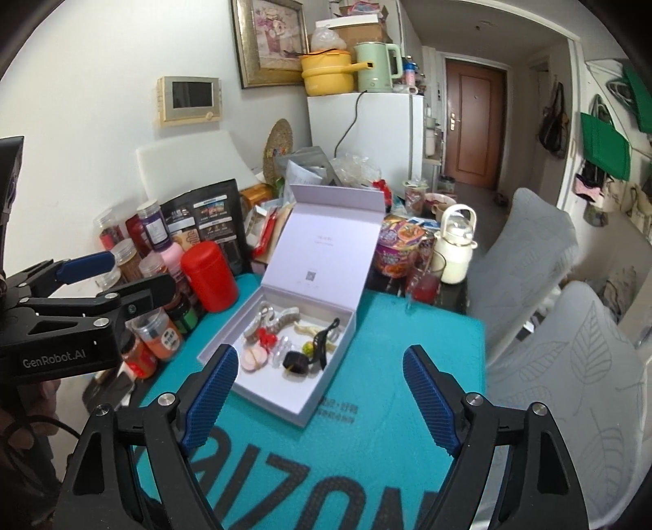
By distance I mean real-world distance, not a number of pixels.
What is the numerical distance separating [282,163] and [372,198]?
38.5cm

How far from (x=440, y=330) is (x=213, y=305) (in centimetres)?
51.2

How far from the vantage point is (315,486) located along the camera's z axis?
27.5 cm

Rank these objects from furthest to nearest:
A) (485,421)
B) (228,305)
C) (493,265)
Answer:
(493,265), (228,305), (485,421)

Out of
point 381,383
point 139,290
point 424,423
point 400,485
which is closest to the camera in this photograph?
point 139,290

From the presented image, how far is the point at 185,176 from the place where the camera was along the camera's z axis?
0.59 meters

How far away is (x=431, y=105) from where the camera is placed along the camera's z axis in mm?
2542

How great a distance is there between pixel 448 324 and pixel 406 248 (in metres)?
0.20

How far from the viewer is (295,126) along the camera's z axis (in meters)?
1.01

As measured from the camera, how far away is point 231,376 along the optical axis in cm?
10.8

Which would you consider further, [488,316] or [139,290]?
[488,316]

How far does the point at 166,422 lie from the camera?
64 mm

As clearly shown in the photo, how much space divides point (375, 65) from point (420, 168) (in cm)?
50.1

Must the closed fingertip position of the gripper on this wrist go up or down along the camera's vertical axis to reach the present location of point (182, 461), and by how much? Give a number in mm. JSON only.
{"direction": "down", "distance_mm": 17}

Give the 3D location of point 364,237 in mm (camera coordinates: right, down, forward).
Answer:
(90, -84, 510)

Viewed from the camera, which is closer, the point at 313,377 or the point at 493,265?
the point at 313,377

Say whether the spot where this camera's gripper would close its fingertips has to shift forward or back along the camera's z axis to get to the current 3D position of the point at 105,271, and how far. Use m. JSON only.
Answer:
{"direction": "forward", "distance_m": 0.030}

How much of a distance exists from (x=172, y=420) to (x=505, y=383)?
1.913 feet

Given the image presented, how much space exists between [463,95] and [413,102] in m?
3.02

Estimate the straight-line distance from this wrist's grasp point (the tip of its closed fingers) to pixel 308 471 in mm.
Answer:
302

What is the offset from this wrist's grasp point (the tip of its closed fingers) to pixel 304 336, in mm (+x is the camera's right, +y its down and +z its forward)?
(-34, 81, 370)

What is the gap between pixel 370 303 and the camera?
1.768ft

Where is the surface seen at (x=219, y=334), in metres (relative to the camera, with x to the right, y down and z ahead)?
(-0.197, 0.110, 0.456)

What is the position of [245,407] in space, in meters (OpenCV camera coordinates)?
(-0.131, 0.228, 0.386)

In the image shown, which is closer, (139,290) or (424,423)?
(139,290)

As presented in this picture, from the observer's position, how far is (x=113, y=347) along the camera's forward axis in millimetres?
70
